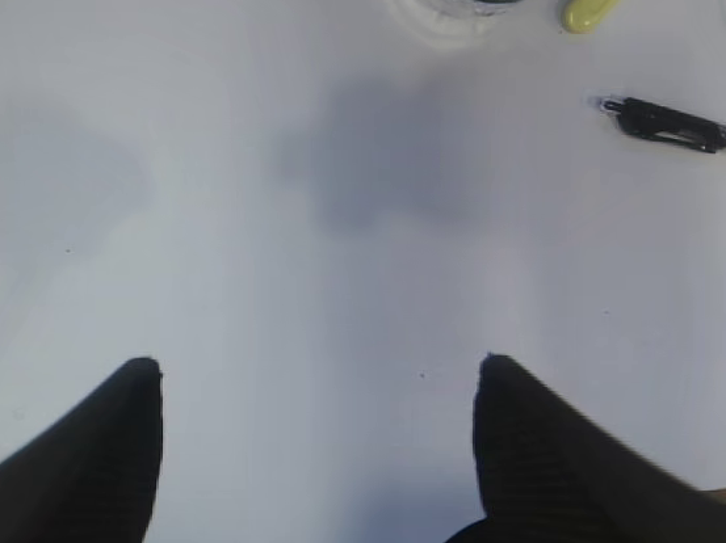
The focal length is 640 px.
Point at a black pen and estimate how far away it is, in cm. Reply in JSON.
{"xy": [642, 120], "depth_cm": 29.0}
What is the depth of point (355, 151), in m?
0.278
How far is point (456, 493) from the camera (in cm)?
28.4
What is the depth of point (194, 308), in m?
0.269
